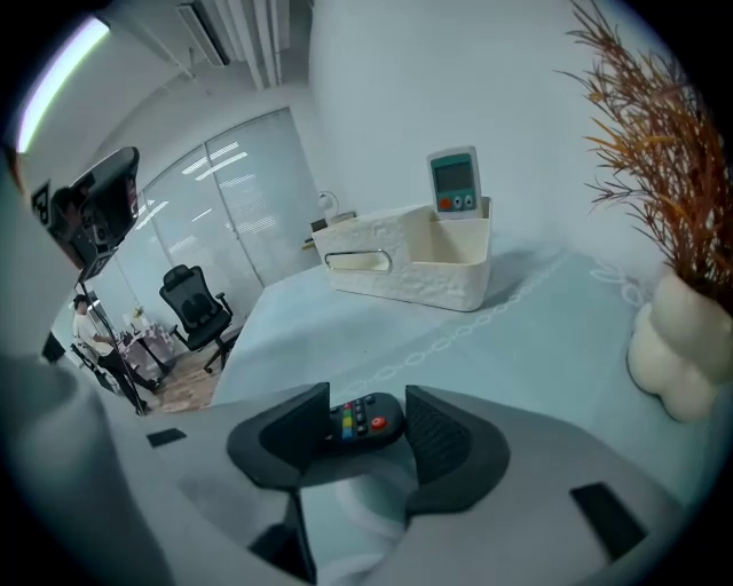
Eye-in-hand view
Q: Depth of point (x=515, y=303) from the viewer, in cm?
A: 15.1 cm
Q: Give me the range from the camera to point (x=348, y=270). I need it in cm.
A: 25.3 cm
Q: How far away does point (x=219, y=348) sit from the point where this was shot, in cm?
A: 150.0 cm
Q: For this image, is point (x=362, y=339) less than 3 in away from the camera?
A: No
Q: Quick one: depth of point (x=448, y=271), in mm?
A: 156 mm
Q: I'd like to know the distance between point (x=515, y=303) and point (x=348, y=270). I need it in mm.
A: 218 mm
